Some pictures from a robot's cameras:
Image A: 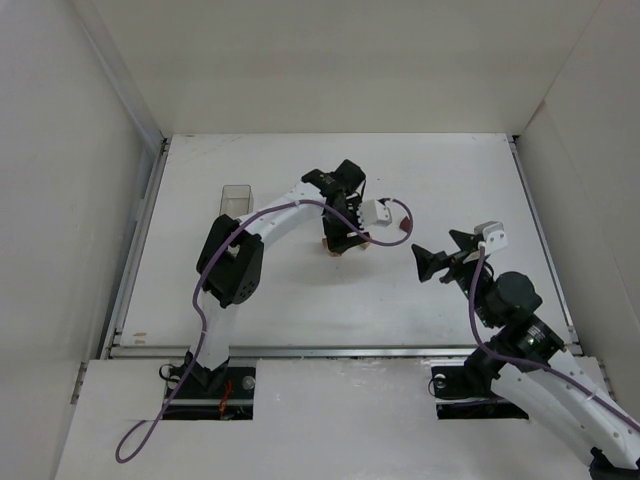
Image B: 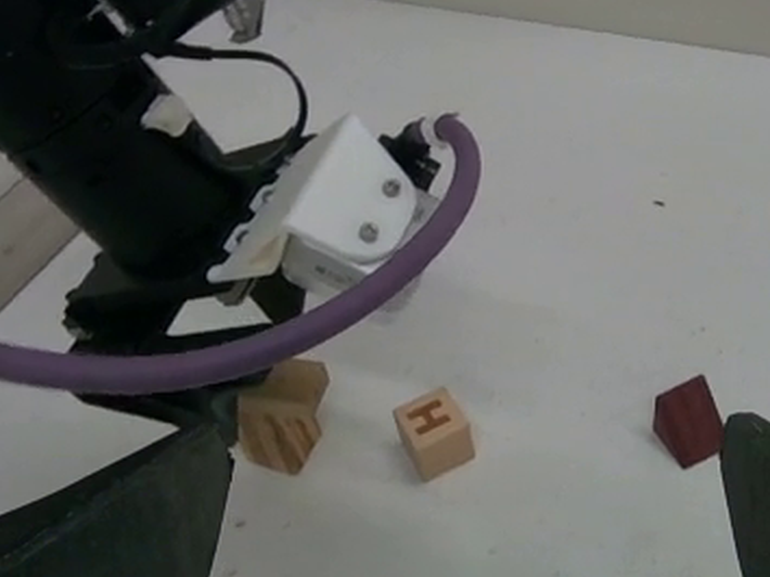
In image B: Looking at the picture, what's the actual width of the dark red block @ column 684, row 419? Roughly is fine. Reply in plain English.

Side to side, the width of the dark red block @ column 684, row 419 is about 3 cm.

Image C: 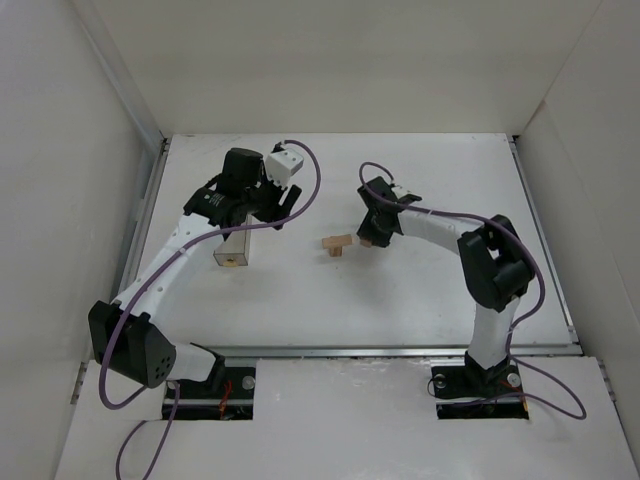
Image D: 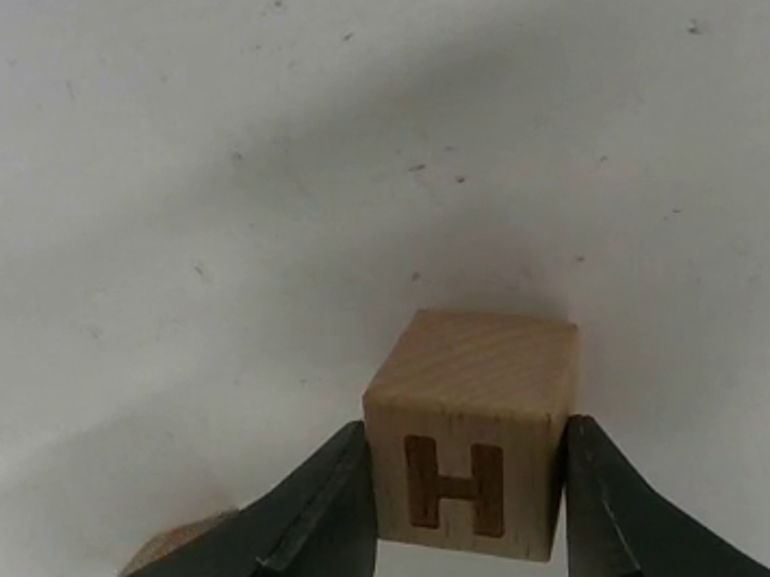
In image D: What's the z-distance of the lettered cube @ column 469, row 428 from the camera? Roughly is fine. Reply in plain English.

The camera sees the lettered cube @ column 469, row 428 at a depth of 13 cm.

